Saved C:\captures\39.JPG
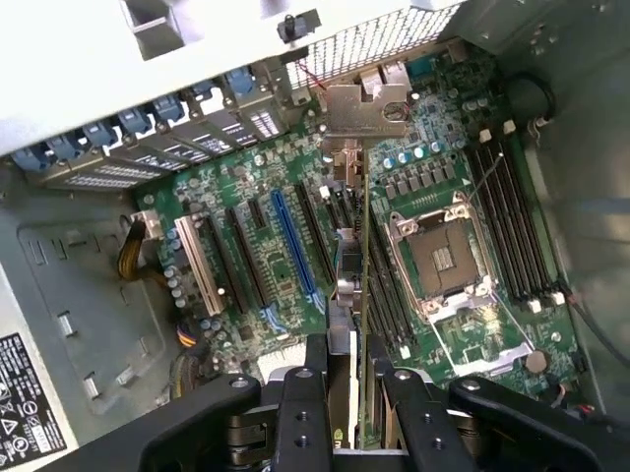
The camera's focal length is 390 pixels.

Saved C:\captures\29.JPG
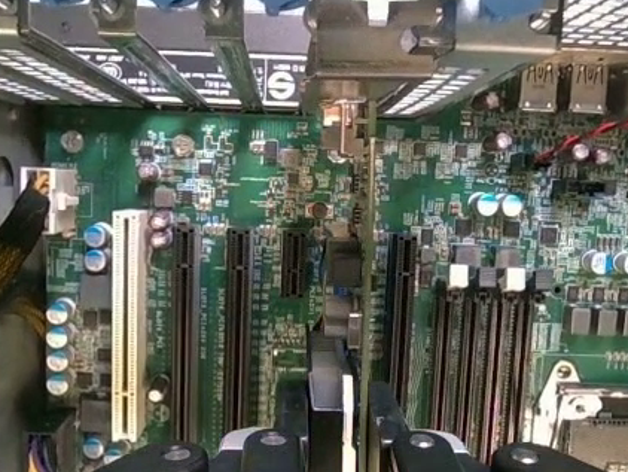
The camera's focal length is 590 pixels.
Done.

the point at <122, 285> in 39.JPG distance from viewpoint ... 28.4 cm
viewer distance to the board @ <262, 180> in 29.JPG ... 22.2 cm
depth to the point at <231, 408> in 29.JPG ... 22.4 cm
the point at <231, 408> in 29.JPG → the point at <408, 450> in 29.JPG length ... 13.0 cm
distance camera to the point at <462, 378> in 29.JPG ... 22.9 cm
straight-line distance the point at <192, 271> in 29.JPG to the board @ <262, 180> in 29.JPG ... 4.3 cm
